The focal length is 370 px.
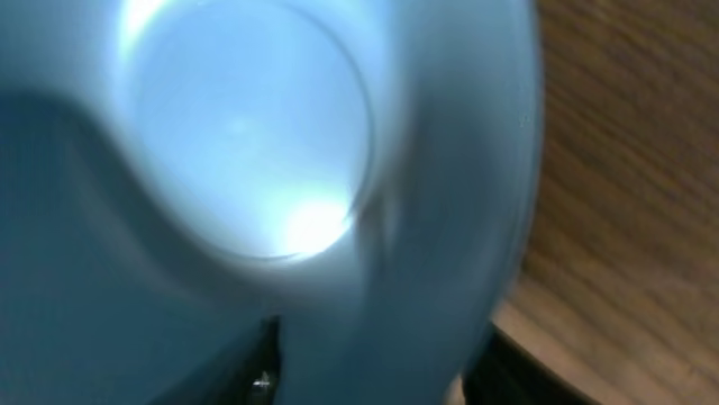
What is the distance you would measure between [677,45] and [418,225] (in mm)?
86

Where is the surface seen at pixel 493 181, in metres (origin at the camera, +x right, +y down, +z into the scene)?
(0.040, -0.007, 0.111)

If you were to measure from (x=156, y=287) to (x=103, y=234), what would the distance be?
0.027m

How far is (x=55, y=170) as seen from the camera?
126 millimetres

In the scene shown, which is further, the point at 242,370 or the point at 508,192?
the point at 508,192

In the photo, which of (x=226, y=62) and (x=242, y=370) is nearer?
(x=242, y=370)

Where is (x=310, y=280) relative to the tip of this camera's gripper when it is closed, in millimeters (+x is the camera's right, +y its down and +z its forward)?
(-17, -7, 33)

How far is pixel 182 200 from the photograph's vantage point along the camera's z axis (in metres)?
0.135

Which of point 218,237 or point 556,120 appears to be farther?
point 218,237

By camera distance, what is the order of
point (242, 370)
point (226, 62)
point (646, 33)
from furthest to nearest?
point (226, 62), point (646, 33), point (242, 370)

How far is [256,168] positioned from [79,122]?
0.225 feet

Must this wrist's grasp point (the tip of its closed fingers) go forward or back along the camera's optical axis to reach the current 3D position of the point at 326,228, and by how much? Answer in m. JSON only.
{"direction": "forward", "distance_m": 0.029}

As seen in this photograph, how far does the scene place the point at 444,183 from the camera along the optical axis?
11.3 cm

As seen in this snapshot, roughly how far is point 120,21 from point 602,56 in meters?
0.155

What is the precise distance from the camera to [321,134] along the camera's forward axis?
0.386 ft

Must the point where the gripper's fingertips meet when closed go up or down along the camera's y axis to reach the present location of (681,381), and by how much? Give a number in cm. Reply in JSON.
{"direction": "down", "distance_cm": 2.2}

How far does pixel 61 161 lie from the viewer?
12.8 cm

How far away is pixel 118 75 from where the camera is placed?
13.0 centimetres

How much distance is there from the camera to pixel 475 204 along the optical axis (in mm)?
112

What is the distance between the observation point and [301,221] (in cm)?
12.6

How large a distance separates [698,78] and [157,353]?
17.8cm

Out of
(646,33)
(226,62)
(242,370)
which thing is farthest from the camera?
(226,62)

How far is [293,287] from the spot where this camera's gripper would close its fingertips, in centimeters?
4.1

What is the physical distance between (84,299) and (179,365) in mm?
37

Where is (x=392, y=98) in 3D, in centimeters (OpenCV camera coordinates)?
(0.9, -3.2, 11.1)

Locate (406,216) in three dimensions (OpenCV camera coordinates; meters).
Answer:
(0.014, 0.004, 0.117)

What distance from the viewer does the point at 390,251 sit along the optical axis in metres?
0.120
